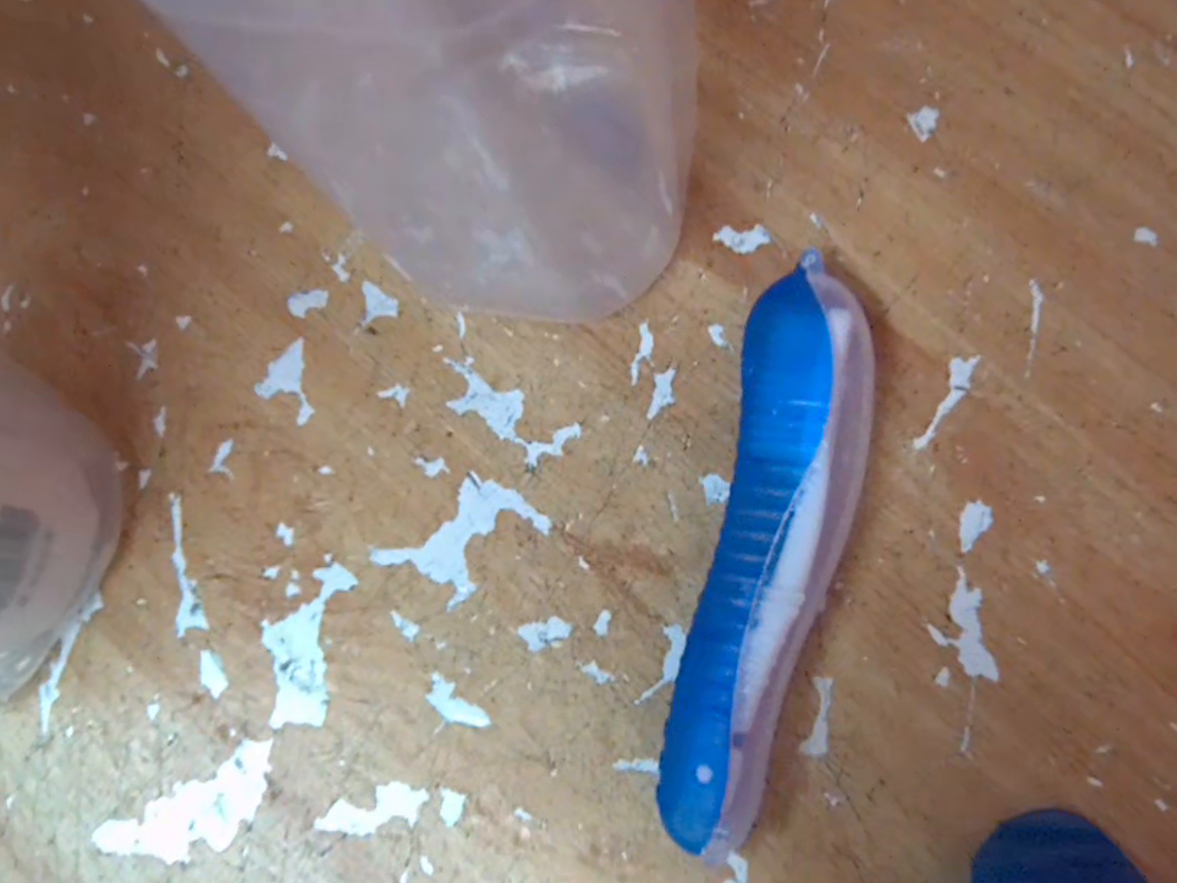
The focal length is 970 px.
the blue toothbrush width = 2.3 cm
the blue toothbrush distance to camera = 17.8 cm
